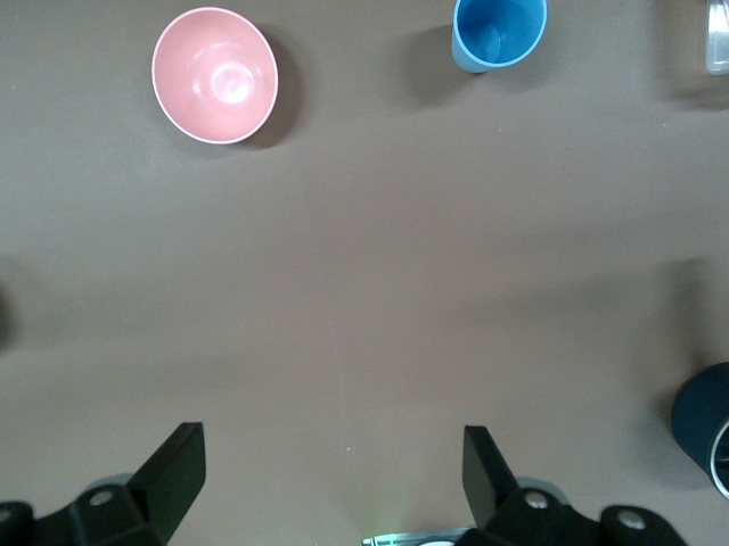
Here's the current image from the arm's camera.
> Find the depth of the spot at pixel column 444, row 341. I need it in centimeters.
58.8 centimeters.
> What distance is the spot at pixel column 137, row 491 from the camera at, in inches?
4.4 inches.
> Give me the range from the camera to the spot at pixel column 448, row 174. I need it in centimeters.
53.5 centimeters.
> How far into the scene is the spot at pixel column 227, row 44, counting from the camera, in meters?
0.490 meters.
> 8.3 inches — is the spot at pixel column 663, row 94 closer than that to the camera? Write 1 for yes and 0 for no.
0
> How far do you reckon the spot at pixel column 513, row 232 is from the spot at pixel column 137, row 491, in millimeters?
511 millimeters.
